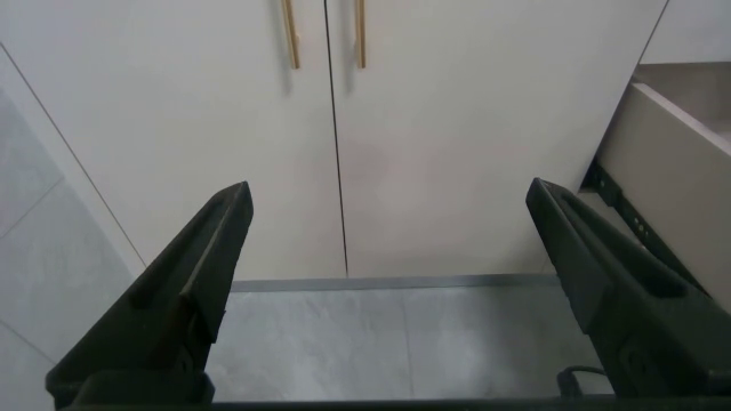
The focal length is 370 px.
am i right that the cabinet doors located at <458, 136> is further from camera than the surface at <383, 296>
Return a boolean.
False
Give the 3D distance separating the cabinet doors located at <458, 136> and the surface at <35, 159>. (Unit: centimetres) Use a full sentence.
A string stretched from the cabinet doors located at <458, 136> to the surface at <35, 159> would measure 61.8 centimetres.
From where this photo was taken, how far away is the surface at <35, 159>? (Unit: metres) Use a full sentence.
Measured from the camera, the surface at <35, 159> is 0.529 metres away.
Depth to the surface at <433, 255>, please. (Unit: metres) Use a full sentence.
From where the picture was taken, the surface at <433, 255> is about 0.755 metres away.
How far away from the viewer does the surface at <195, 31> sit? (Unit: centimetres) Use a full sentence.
Along the camera's viewing axis, the surface at <195, 31> is 44.8 centimetres out.
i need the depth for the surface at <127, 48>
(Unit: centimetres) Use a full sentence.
Seen from the camera, the surface at <127, 48> lies at a depth of 45.8 centimetres.
